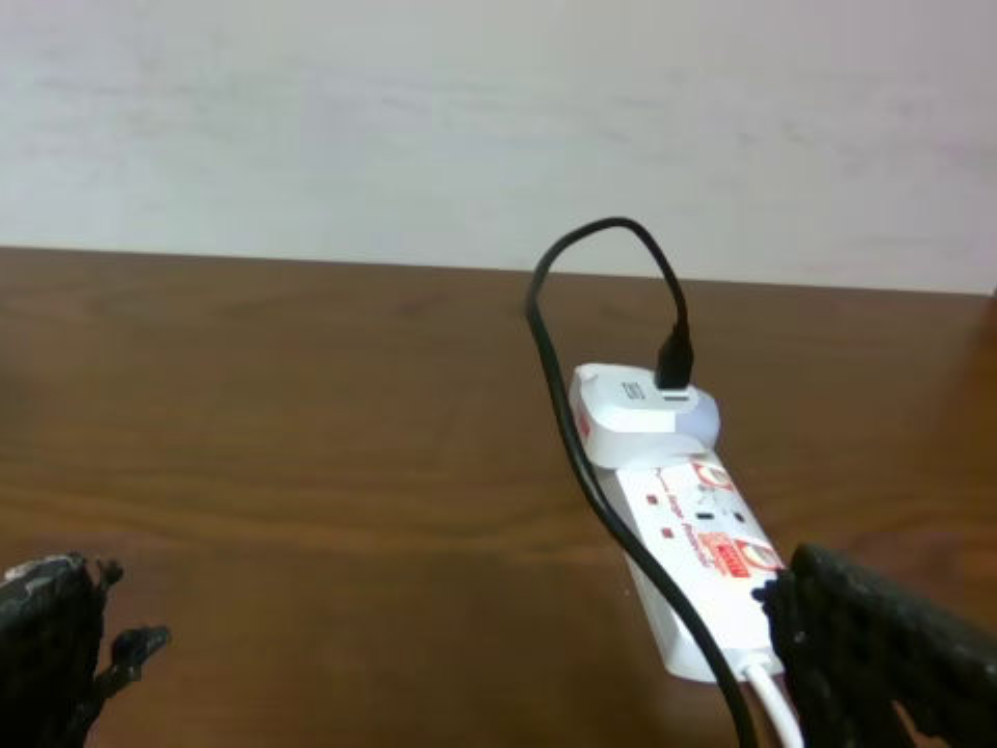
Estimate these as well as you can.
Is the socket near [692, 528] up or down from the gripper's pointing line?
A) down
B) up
A)
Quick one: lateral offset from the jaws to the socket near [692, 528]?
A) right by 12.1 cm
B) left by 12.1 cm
A)
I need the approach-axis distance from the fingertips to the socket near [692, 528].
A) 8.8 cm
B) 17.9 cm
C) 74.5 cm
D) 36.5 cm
B)
